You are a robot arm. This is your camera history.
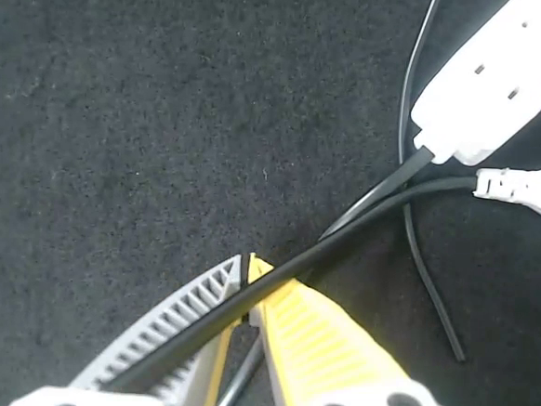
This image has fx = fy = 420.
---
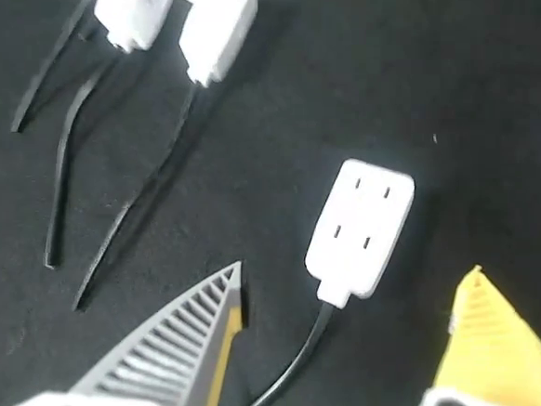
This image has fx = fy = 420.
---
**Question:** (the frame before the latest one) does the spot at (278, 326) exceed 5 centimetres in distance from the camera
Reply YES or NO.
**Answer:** YES

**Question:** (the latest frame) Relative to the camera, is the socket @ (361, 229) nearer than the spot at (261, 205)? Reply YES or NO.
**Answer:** YES

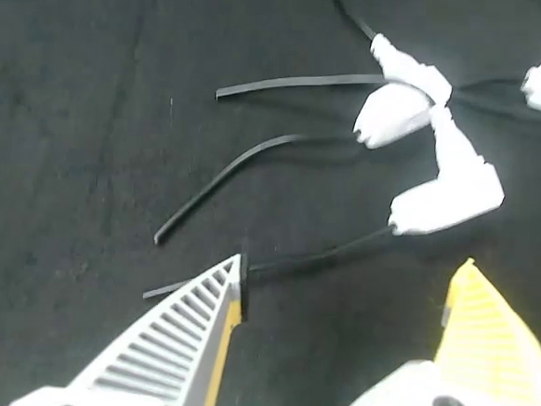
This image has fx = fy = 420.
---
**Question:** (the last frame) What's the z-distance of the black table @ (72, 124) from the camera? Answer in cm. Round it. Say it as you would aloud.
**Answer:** twenty-two centimetres

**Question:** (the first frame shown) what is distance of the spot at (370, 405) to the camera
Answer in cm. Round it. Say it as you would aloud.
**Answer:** seven centimetres

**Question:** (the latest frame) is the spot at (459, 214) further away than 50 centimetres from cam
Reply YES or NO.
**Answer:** NO

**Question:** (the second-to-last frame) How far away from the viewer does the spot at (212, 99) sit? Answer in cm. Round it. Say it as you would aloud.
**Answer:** twenty-one centimetres

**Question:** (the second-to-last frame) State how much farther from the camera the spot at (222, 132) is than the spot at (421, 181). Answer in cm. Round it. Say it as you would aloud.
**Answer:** three centimetres

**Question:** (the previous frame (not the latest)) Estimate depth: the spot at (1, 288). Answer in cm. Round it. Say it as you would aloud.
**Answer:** twenty-one centimetres

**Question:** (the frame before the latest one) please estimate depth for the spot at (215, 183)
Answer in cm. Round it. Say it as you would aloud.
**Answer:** twenty centimetres

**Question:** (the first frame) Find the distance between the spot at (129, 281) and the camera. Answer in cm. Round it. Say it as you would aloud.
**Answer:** fourteen centimetres

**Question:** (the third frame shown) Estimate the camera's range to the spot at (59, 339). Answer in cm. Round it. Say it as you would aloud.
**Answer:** eighteen centimetres

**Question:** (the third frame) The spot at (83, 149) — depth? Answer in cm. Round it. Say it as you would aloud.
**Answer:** twenty-two centimetres

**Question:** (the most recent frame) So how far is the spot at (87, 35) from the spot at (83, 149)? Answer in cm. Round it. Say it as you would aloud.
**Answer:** seven centimetres

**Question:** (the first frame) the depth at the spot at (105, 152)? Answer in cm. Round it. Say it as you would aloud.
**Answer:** fifteen centimetres

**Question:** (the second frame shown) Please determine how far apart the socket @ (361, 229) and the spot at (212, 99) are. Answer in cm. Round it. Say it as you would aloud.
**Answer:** ten centimetres

